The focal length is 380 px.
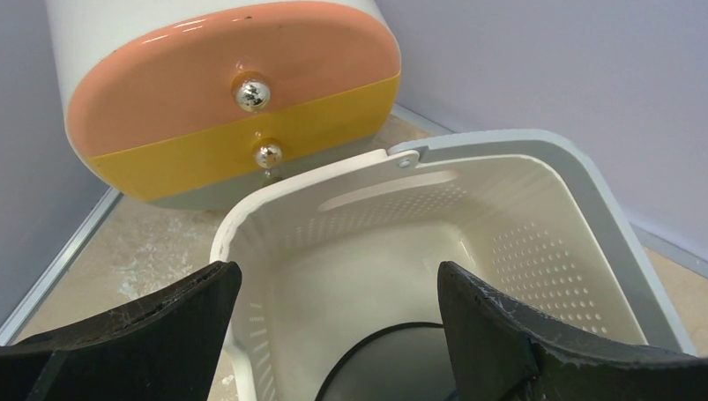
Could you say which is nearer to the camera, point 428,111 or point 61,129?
point 61,129

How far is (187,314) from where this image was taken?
0.103 m

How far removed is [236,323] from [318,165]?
18.4 cm

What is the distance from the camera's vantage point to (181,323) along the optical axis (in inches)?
3.90

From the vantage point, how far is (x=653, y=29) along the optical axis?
0.954ft

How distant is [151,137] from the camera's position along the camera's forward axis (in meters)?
0.234

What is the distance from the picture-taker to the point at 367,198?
299 millimetres

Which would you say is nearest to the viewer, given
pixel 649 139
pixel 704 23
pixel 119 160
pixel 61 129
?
pixel 119 160

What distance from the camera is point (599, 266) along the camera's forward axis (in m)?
0.270

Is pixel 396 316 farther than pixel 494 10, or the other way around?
pixel 396 316

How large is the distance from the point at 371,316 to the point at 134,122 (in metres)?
0.287

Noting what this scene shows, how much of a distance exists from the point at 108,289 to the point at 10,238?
10.0 centimetres

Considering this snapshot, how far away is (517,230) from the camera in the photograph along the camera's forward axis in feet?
1.126

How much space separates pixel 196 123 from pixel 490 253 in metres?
0.315

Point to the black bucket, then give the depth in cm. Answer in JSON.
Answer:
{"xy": [399, 372], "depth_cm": 36.8}

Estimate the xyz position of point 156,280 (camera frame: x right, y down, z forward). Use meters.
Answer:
(-0.199, 0.081, 0.379)

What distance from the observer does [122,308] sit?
0.092 meters

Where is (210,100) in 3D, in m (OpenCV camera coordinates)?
(-0.084, -0.059, 0.224)
